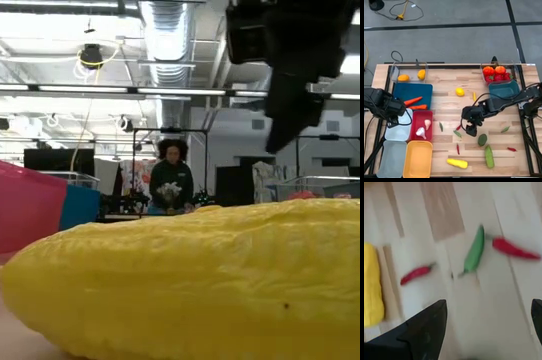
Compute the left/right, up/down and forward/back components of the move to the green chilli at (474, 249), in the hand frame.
Left by 10 millimeters; up by 17 millimeters; forward by 104 millimeters

